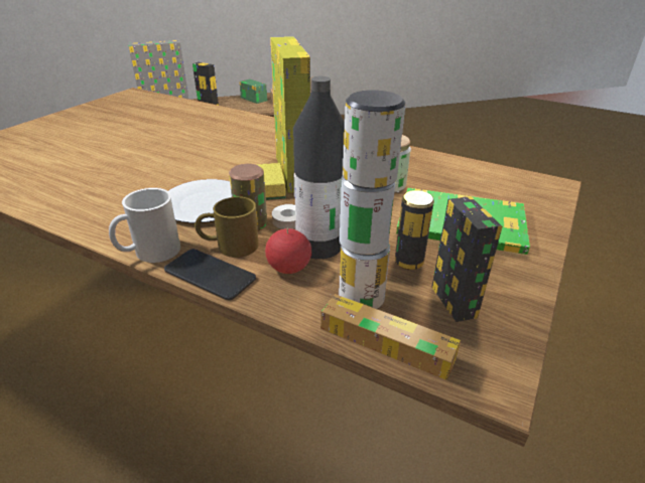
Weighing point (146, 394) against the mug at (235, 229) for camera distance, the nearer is the mug at (235, 229).
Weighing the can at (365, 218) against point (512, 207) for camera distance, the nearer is the can at (365, 218).
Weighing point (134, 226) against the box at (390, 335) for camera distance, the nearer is the box at (390, 335).
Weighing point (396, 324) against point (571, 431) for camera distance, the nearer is point (396, 324).
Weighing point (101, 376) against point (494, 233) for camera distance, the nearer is point (494, 233).
